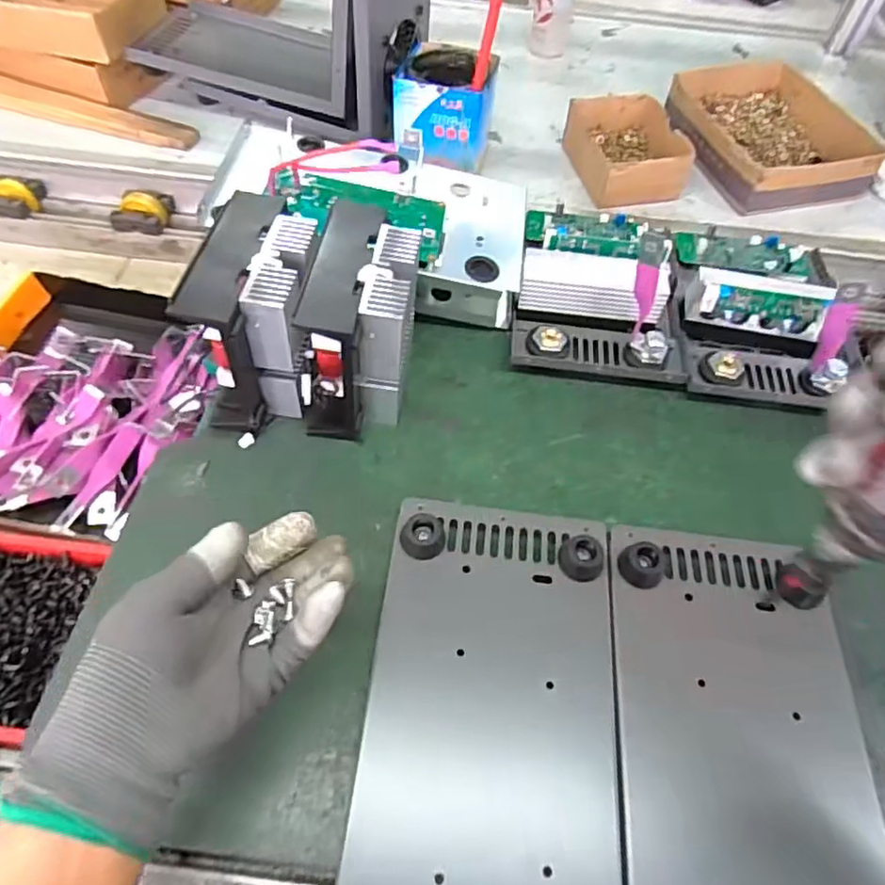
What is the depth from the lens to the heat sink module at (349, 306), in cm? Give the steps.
Edge pixels: (372, 205), (335, 437)
Real size parallel to the image plane ~ 18.2 cm
Apparent size = sqrt((372 - 335)**2 + (437 - 205)**2) = 235 px
Focal length ~ 610 px
Distance = focal length * real size / apparent size = 610 * 18.2 / 235 = 47.2 cm
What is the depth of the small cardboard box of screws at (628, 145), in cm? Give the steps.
Edge pixels: (563, 151), (694, 151)
Real size parallel to the image plane ~ 15.2 cm
Apparent size = 694 - 563 = 131 px
Distance = focal length * real size / apparent size = 610 * 15.2 / 131 = 70.8 cm
